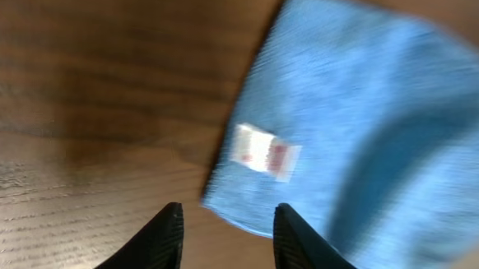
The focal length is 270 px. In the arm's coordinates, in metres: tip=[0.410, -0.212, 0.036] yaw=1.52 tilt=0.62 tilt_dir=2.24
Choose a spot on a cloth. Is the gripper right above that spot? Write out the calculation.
Cloth: pixel (365, 88)
Going straight down, the gripper lands at: (179, 181)
Error right in the picture ≈ 0.119 m
Error up in the picture ≈ 0.051 m
Picture right, in the arm's axes = (cos(yaw), sin(yaw)) = (cos(1.52), sin(1.52)) = (0.051, 0.999)
Picture up, in the arm's axes = (-sin(yaw), cos(yaw)) = (-0.999, 0.051)
Move = error right · picture right + error up · picture up = 0.119 · (0.051, 0.999) + 0.051 · (-0.999, 0.051) = (-0.045, 0.121) m
New position = tip + move = (0.410, -0.212) + (-0.045, 0.121) = (0.365, -0.091) m
Distance to move = √((-0.045)² + 0.121²) = 0.129 m
Lined up (within 0.02 m)? 0.129 ≥ 0.02, so no
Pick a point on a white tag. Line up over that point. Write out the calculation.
White tag: pixel (261, 152)
Going straight down, the gripper lands at: (179, 181)
Error right in the picture ≈ 0.048 m
Error up in the picture ≈ 0.011 m
Picture right, in the arm's axes = (cos(yaw), sin(yaw)) = (cos(1.52), sin(1.52)) = (0.051, 0.999)
Picture up, in the arm's axes = (-sin(yaw), cos(yaw)) = (-0.999, 0.051)
Move = error right · picture right + error up · picture up = 0.048 · (0.051, 0.999) + 0.011 · (-0.999, 0.051) = (-0.009, 0.049) m
New position = tip + move = (0.410, -0.212) + (-0.009, 0.049) = (0.401, -0.163) m
Distance to move = √((-0.009)² + 0.049²) = 0.050 m
Lined up to begin with (within 0.02 m)? 0.050 ≥ 0.02, so no
